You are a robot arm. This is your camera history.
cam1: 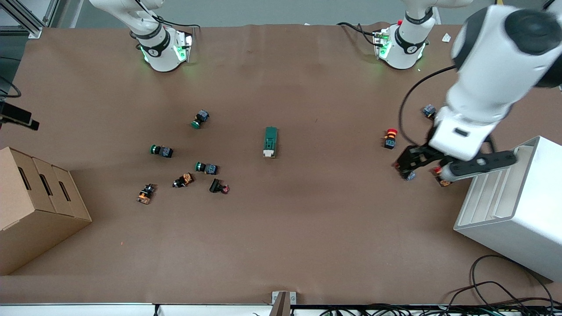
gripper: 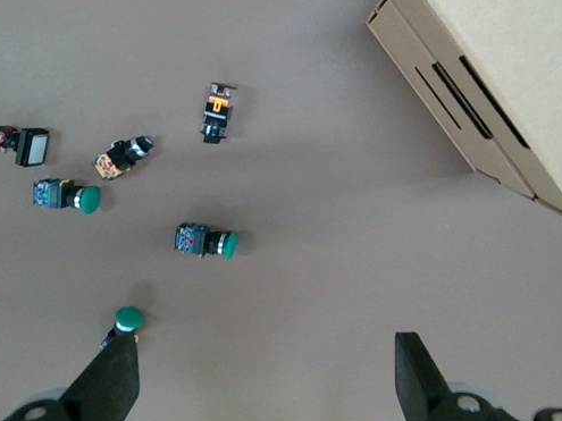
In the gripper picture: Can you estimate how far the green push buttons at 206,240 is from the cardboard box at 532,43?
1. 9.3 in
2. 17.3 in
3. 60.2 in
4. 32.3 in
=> 2.
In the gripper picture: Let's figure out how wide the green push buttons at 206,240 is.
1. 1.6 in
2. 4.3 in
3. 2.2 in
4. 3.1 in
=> 1.
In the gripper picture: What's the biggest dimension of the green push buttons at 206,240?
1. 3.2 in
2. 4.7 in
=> 1.
